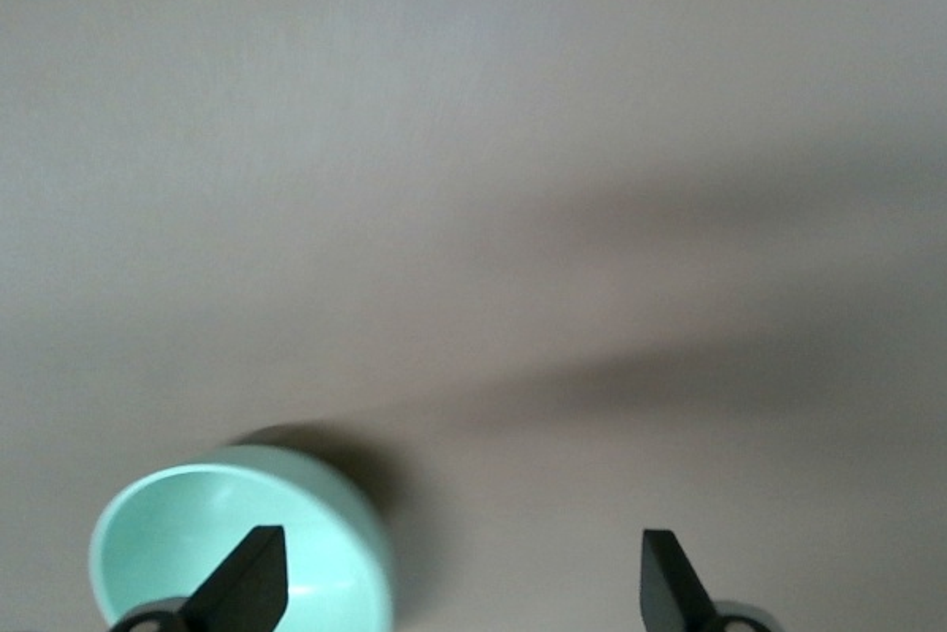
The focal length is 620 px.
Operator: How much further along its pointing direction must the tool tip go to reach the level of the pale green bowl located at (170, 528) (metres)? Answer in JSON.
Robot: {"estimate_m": 0.116}
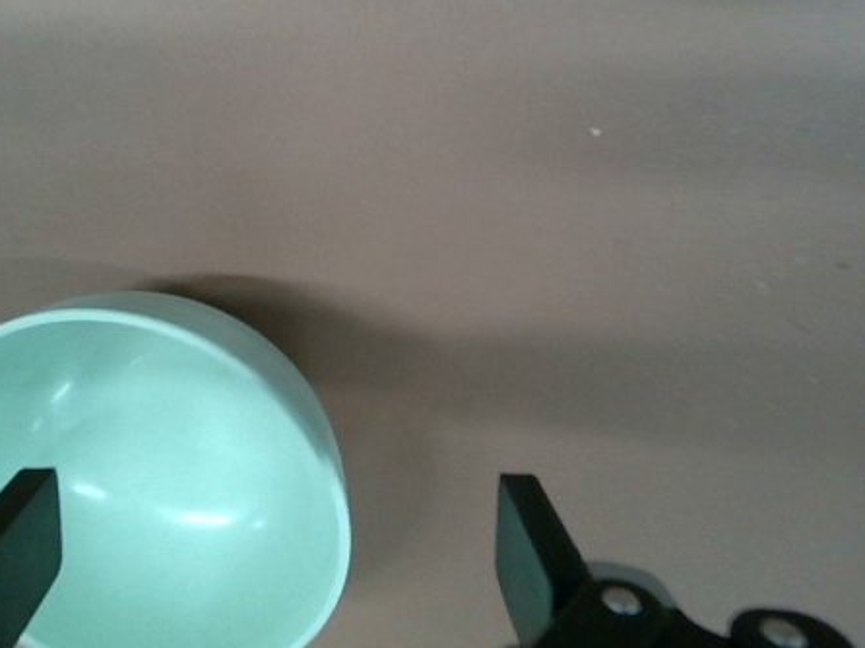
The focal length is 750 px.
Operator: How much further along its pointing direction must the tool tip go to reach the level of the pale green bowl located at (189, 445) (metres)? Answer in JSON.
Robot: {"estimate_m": 0.107}
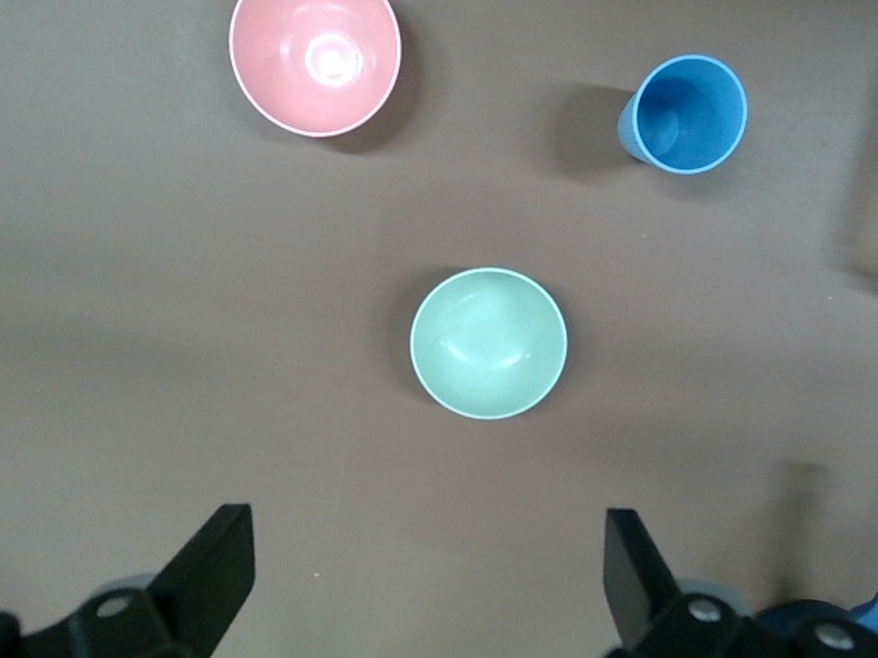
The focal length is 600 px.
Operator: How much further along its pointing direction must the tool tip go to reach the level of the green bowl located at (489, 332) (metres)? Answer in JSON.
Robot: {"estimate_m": 0.409}
